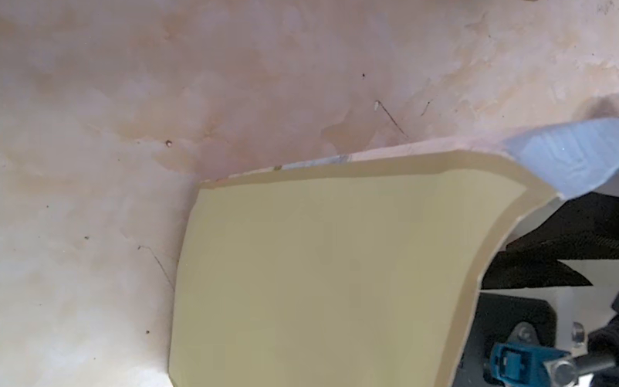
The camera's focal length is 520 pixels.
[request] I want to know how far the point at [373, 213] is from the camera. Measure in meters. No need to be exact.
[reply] 0.11 m.
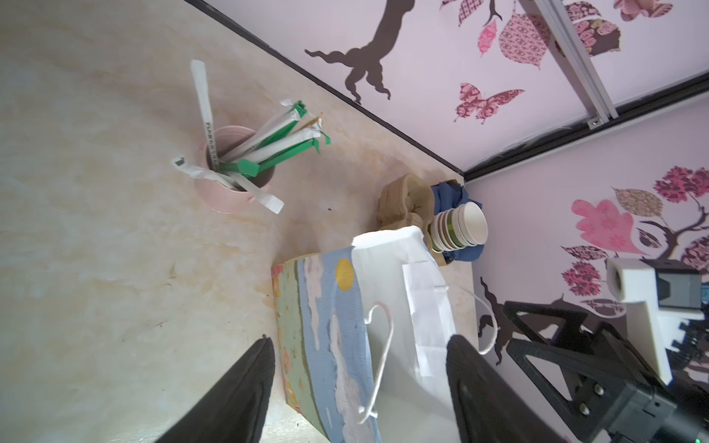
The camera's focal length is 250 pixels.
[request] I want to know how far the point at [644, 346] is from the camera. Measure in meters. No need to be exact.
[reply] 0.21 m.
